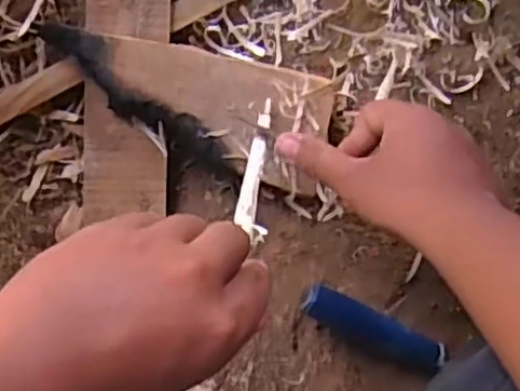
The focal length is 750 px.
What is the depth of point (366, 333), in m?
0.524
